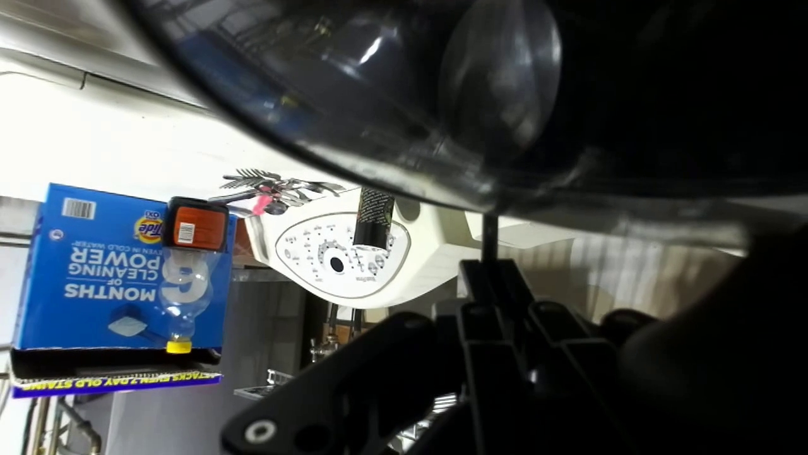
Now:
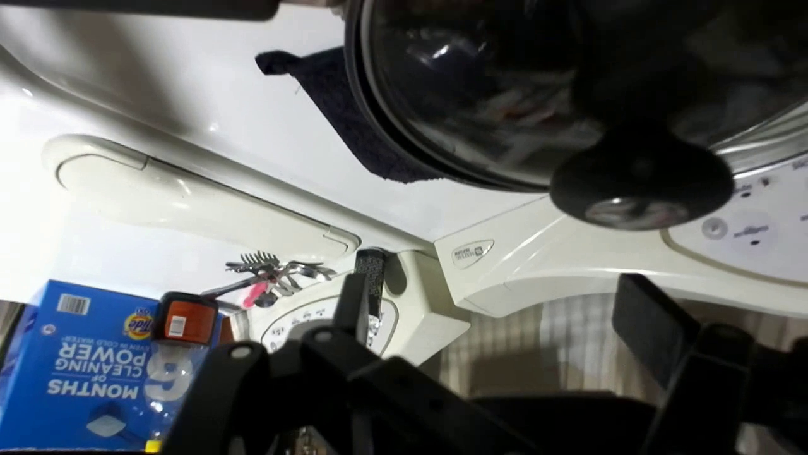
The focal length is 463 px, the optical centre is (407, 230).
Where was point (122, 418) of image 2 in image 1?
[143, 319]
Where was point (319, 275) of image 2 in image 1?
[326, 191]
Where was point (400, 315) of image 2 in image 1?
[413, 240]
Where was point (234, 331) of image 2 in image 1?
[250, 234]
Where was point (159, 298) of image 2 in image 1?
[166, 201]
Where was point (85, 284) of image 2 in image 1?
[88, 187]
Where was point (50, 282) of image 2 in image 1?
[51, 185]
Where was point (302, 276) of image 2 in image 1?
[308, 190]
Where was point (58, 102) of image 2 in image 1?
out of view
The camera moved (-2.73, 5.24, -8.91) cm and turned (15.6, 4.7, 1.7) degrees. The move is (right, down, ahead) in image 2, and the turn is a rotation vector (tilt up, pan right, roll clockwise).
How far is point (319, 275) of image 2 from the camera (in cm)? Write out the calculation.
In image 1: (326, 191)
Lens distortion: small
Without the rotation = (326, 191) rotated by (-15.6, -4.7, -1.7) degrees = (285, 322)
Shift in y = 322 - 275 = 47 px
Pixels from centre = 322 - 230 = 92 px
Depth = (focal length × move down - pixels from centre × move ahead) / shift = (463 × 5.24 - 92 × (-8.91)) / 47 = (2426.12 - (-819.72)) / 47 = 3245.84 / 47 = 69.1 cm
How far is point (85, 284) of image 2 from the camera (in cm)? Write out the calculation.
In image 1: (88, 187)
Lens distortion: small
Without the rotation = (88, 187) rotated by (-15.6, -4.7, -1.7) degrees = (24, 326)
Shift in x = 24 - 85 = -61 px
Pixels from centre = 24 - 407 = -383 px
Depth = (focal length × move right - pixels from centre × move ahead) / shift = (463 × (-2.73) - (-383) × (-8.91)) / (-61) = (-1263.99 - 3412.53) / (-61) = -4676.52 / (-61) = 76.7 cm
